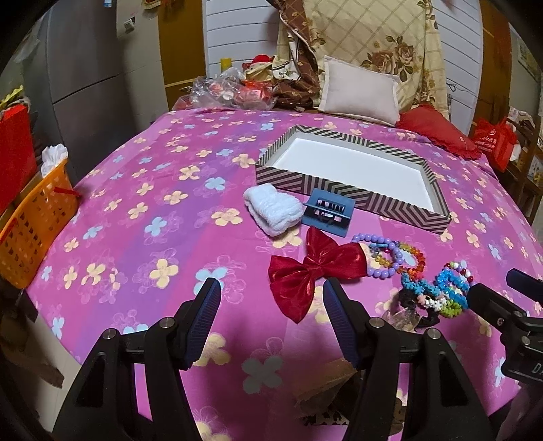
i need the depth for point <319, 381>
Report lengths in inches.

4.7

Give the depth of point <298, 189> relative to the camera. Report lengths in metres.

0.321

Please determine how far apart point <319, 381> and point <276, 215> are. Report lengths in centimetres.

17.6

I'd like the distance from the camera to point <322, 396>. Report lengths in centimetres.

10.9

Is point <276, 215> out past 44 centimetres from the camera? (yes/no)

No.

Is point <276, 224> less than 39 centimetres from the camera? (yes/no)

Yes.

